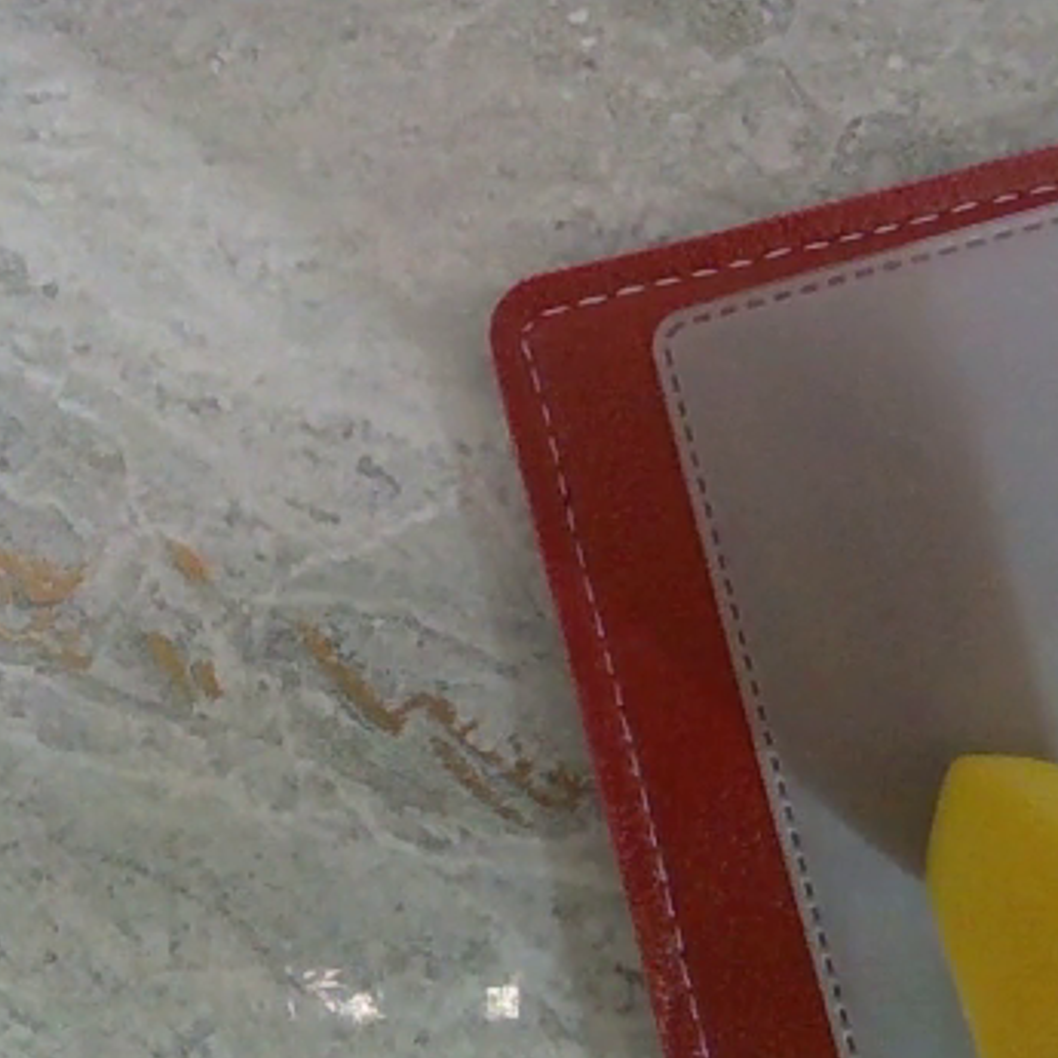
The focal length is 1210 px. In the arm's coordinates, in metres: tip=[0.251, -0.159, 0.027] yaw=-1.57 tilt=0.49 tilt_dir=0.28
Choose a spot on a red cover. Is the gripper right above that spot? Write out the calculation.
Red cover: pixel (734, 985)
Spot straight below the gripper: (466, 771)
Offset right in the picture ≈ 0.023 m
Offset up in the picture ≈ -0.017 m
Picture right, in the arm's axes = (cos(yaw), sin(yaw)) = (cos(-1.57), sin(-1.57)) = (0.001, -1.000)
Picture up, in the arm's axes = (-sin(yaw), cos(yaw)) = (1.000, 0.001)
Move = offset right × picture right + offset up × picture up = 0.023 × (0.001, -1.000) + (-0.017) × (1.000, 0.001) = (-0.017, -0.023) m
New position = tip + move = (0.251, -0.159) + (-0.017, -0.023) = (0.234, -0.182) m
Length of the move = √((-0.017)² + (-0.023)²) = 0.029 m
Lined up (within 0.02 m)? 0.029 ≥ 0.02, so no
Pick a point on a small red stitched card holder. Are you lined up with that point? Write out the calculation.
Small red stitched card holder: pixel (1001, 455)
Spot straight below the gripper: (466, 771)
Offset right in the picture ≈ 0.045 m
Offset up in the picture ≈ 0.028 m
Picture right, in the arm's axes = (cos(yaw), sin(yaw)) = (cos(-1.57), sin(-1.57)) = (0.001, -1.000)
Picture up, in the arm's axes = (-sin(yaw), cos(yaw)) = (1.000, 0.001)
Move = offset right × picture right + offset up × picture up = 0.045 × (0.001, -1.000) + 0.028 × (1.000, 0.001) = (0.028, -0.045) m
New position = tip + move = (0.251, -0.159) + (0.028, -0.045) = (0.279, -0.204) m
Length of the move = √(0.028² + (-0.045)²) = 0.053 m
Lined up (within 0.02 m)? 0.053 ≥ 0.02, so no
